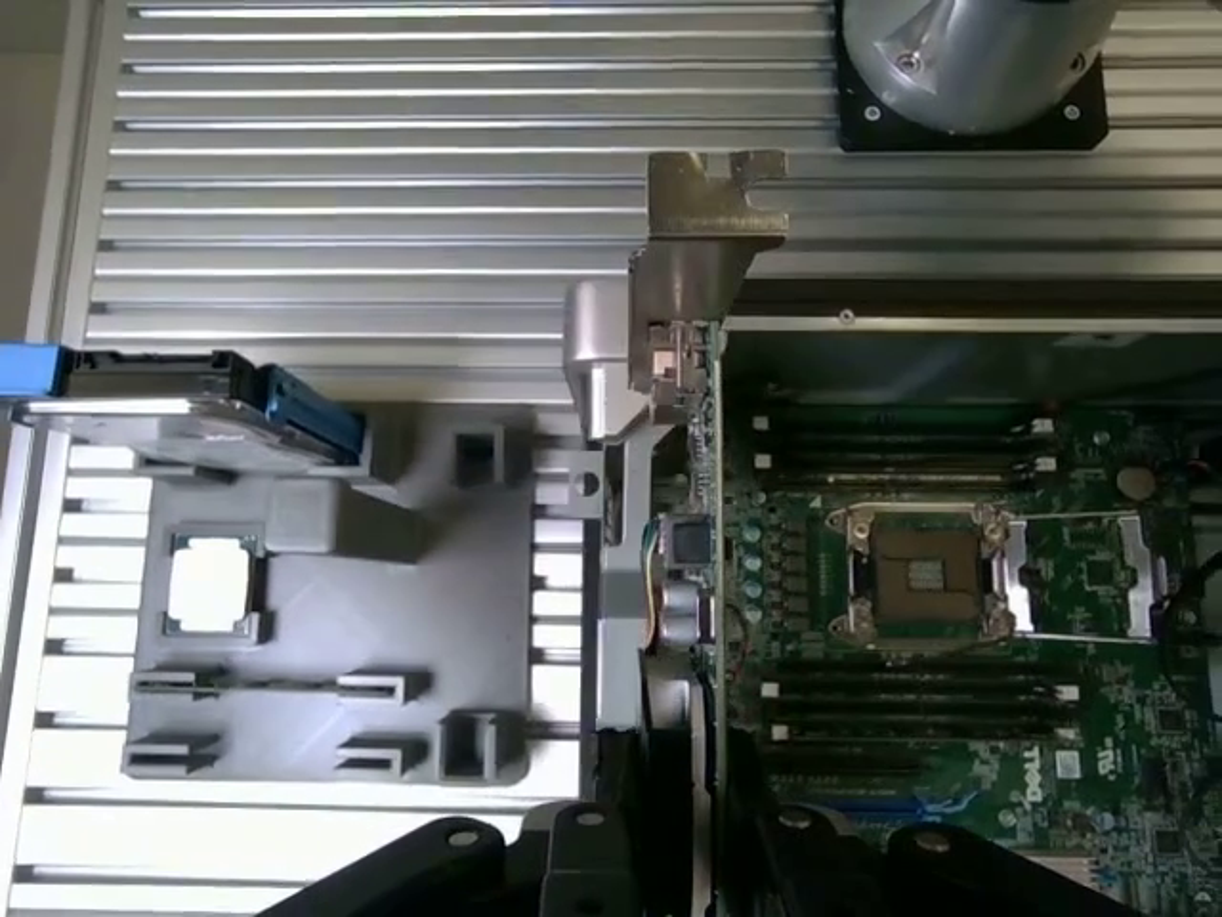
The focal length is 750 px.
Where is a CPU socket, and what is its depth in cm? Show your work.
Location: (927, 562)
Edge pixels: (847, 577), (1004, 575)
Apparent size = sqrt((1004 - 847)^2 + (577 - 575)^2) = 157 px
Physical size: about 8.0 cm
Depth = focal length * physical size / apparent size = 750 * 8.0 / 157 = 38.2 cm
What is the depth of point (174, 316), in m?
0.456
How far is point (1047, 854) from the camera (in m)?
0.372
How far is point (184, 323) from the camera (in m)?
0.454
